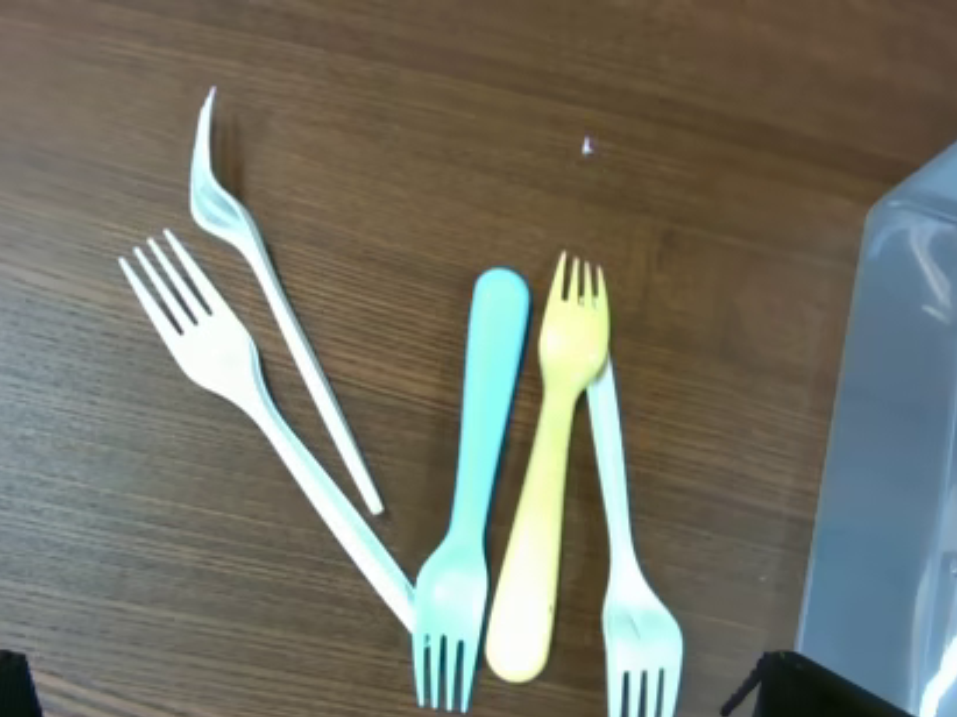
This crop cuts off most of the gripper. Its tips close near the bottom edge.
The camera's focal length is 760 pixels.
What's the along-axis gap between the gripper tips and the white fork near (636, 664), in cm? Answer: 12.6 centimeters
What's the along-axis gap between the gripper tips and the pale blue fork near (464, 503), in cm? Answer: 15.7 centimeters
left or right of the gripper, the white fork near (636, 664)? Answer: right
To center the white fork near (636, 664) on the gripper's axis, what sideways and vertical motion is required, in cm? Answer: 8.2 centimeters right and 11.7 centimeters down
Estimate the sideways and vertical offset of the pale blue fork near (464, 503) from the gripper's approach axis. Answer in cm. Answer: 2.3 centimeters right and 7.2 centimeters down
